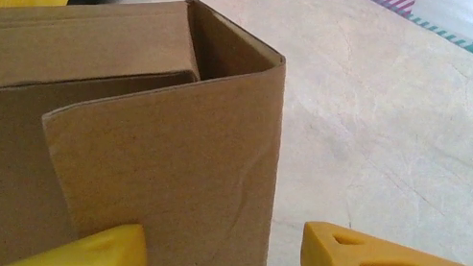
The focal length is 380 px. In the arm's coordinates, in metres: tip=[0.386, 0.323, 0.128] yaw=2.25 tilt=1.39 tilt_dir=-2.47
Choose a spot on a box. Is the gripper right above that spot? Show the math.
Box: at (70, 122)
Where the gripper would land: (224, 244)
Offset right in the image ~ -0.030 m
Offset up in the image ~ -0.001 m
Image right, in the arm's axes = (cos(yaw), sin(yaw)) = (cos(2.25), sin(2.25)) = (-0.628, 0.778)
Image up, in the arm's axes = (-sin(yaw), cos(yaw)) = (-0.778, -0.628)
Move = offset right * image right + offset up * image up = -0.030 * (-0.628, 0.778) + (-0.001) * (-0.778, -0.628) = (0.020, -0.023) m
Goal = tip + move = (0.386, 0.323) + (0.020, -0.023) = (0.406, 0.300) m
Length of the move = sqrt(0.020**2 + (-0.023)**2) = 0.030 m
Lined up (within 0.02 m)? 0.030 >= 0.02, so no
